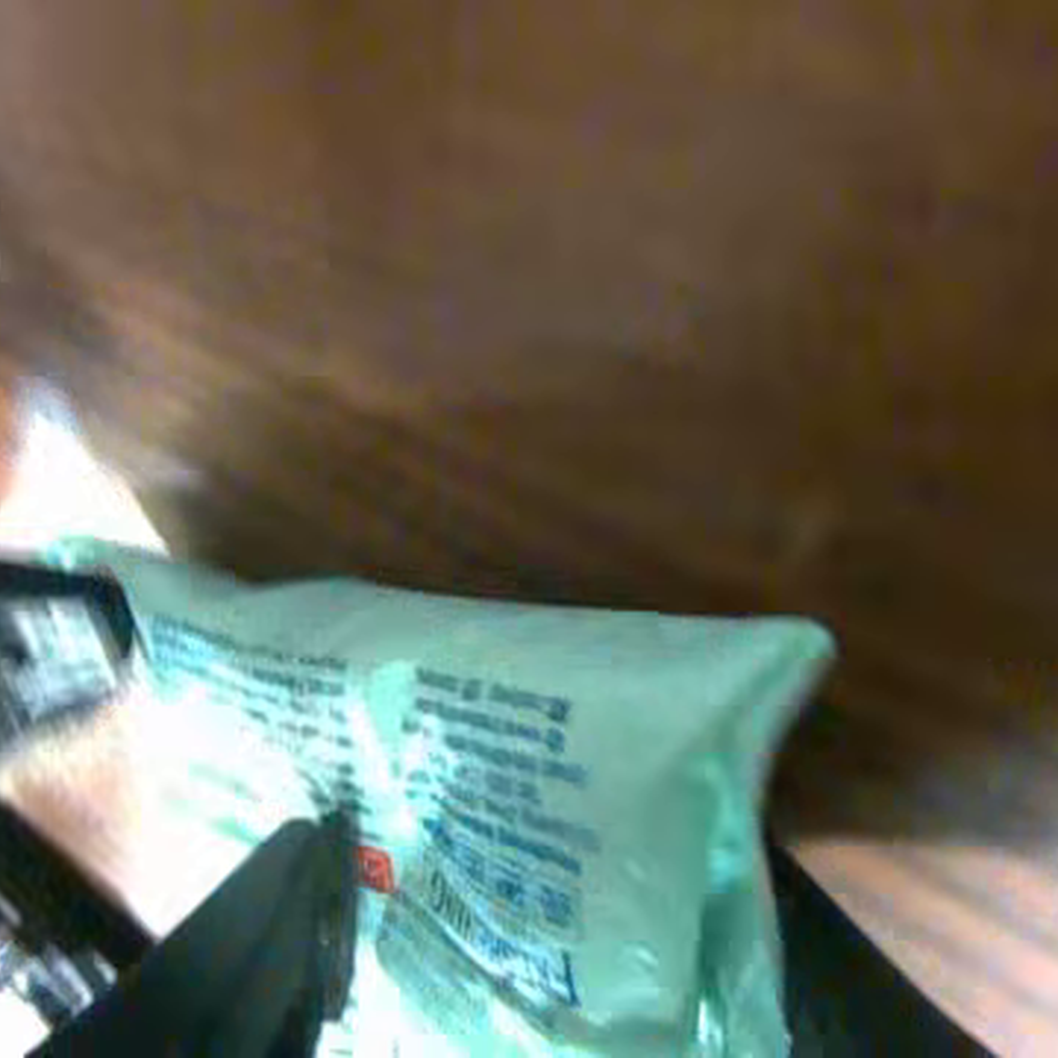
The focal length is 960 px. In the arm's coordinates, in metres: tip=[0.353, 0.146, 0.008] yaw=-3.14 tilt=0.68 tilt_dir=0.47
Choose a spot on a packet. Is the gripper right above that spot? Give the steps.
Packet: at (518, 780)
Going straight down, the gripper lands at: (506, 875)
Error right in the image ≈ 0.001 m
Error up in the image ≈ 0.018 m
Image right, in the arm's axes = (cos(yaw), sin(yaw)) = (cos(-3.14), sin(-3.14)) = (-1.000, -0.002)
Image up, in the arm's axes = (-sin(yaw), cos(yaw)) = (0.002, -1.000)
Move = error right · image right + error up · image up = 0.001 · (-1.000, -0.002) + 0.018 · (0.002, -1.000) = (-0.001, -0.018) m
New position = tip + move = (0.353, 0.146) + (-0.001, -0.018) = (0.352, 0.128) m
Length of the move = √((-0.001)² + (-0.018)²) = 0.018 m
Lined up (within 0.02 m)? 0.018 < 0.02, so yes
